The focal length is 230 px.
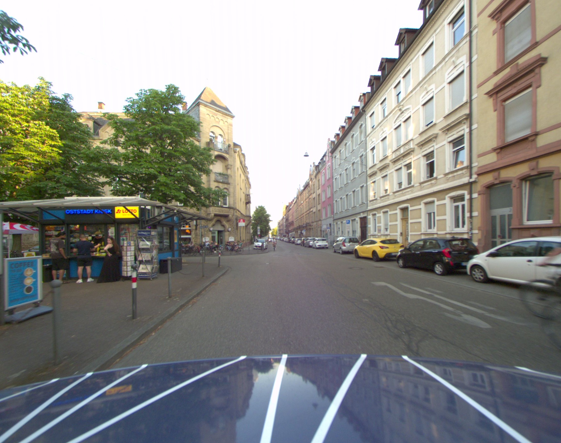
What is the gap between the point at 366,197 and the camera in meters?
25.9

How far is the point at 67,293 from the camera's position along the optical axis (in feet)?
23.3

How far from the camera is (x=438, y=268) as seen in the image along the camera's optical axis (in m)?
8.71

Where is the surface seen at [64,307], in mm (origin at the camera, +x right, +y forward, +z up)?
(-5241, 5631, -2102)

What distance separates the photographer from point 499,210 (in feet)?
36.6

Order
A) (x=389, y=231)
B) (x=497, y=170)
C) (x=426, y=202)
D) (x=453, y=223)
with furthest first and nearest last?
(x=389, y=231), (x=426, y=202), (x=453, y=223), (x=497, y=170)

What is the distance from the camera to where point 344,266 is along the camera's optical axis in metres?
13.1

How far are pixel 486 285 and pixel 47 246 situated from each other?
14.2m

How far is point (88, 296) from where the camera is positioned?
22.1ft

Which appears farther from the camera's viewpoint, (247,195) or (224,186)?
(247,195)

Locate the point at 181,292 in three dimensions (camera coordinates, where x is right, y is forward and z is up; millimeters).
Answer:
(-2989, 7005, -2179)

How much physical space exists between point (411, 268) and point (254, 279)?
7142mm

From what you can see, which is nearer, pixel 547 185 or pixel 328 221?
pixel 547 185

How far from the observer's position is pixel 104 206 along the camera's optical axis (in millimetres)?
8047

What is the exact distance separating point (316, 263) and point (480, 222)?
28.9 ft

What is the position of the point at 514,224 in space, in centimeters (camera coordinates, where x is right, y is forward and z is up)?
(1038, 1012, -16)

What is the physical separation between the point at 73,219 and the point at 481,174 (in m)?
18.0

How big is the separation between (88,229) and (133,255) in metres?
3.55

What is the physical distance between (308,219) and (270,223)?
12.4 meters

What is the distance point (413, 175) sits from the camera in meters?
17.5

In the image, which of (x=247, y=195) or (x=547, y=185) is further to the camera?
(x=247, y=195)

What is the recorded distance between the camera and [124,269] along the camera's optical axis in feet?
26.5

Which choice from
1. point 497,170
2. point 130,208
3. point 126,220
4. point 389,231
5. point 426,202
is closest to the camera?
point 130,208
